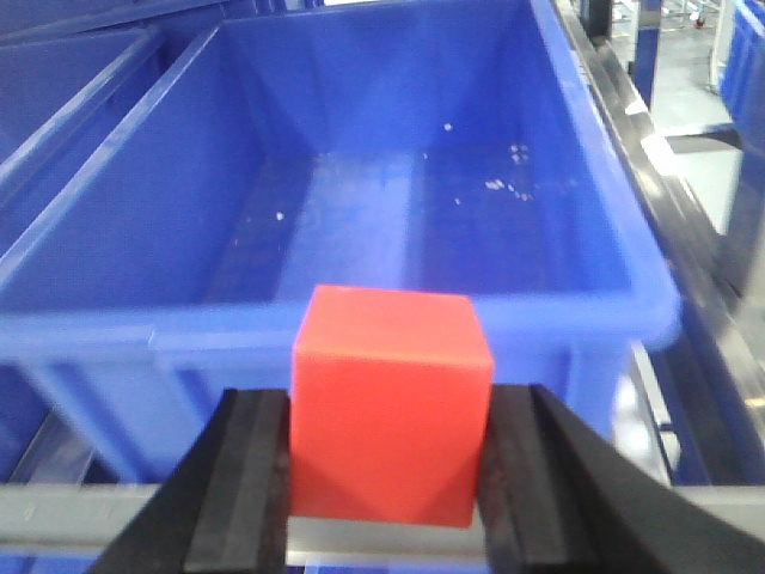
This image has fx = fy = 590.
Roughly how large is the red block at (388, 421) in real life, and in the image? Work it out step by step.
Physical size ~ 4.4 cm
Endpoints: (380, 521), (399, 291)
Size in pixels = sqrt((399 - 380)**2 + (521 - 291)**2) = 231 px
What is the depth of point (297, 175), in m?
0.698
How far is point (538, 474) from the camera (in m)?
0.088
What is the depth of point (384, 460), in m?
0.105
